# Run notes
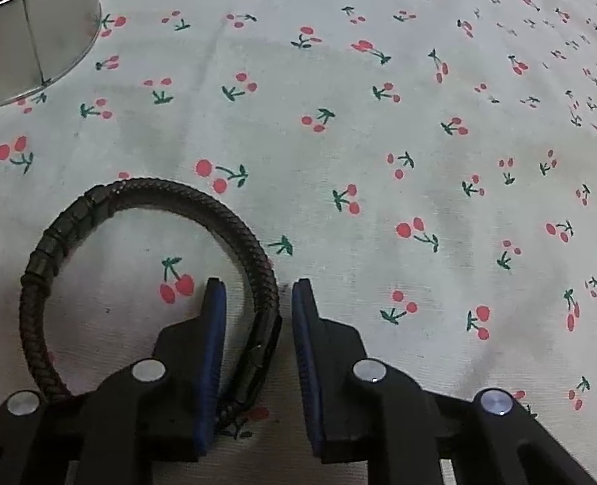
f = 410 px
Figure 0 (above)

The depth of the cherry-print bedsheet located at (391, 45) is 6.9 inches.
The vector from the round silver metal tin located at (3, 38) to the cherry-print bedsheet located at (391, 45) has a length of 6.6 inches.
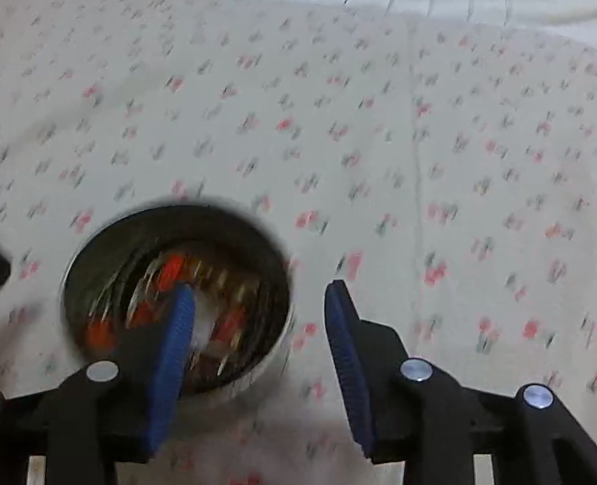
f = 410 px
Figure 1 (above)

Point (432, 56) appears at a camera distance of 13.5 inches.
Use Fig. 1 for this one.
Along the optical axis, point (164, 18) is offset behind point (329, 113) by 3.5 inches.
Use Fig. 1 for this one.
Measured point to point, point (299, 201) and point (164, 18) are 11.8 inches apart.
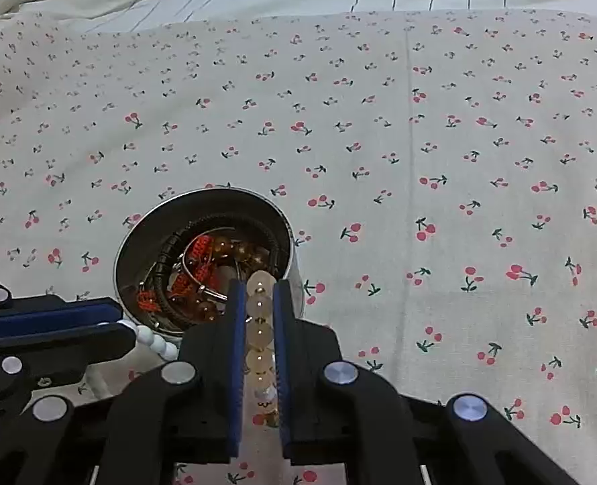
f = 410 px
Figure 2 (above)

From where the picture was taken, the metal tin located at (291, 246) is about 8.1 inches away.
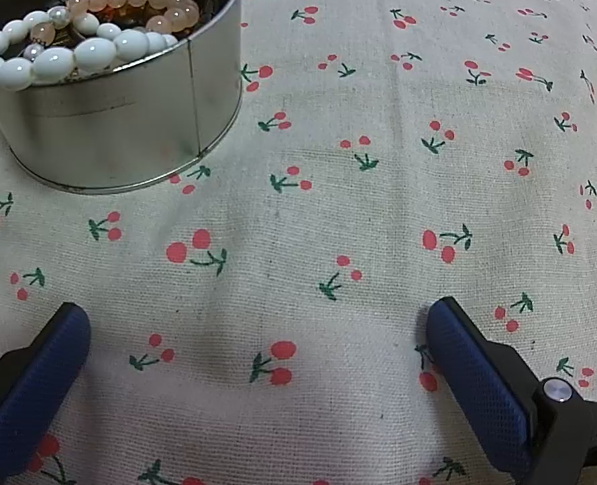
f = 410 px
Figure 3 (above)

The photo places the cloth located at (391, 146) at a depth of 5.1 inches.
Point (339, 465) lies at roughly 3.2 inches from the camera.
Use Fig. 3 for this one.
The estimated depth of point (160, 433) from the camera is 3.4 inches.
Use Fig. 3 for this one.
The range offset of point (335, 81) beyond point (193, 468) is 2.5 inches.
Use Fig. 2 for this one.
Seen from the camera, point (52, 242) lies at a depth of 11.1 inches.
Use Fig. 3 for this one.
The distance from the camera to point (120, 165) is 4.5 inches.
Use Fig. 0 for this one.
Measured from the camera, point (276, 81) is 6.0 inches away.
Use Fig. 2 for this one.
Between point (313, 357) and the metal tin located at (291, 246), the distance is 4.6 inches.
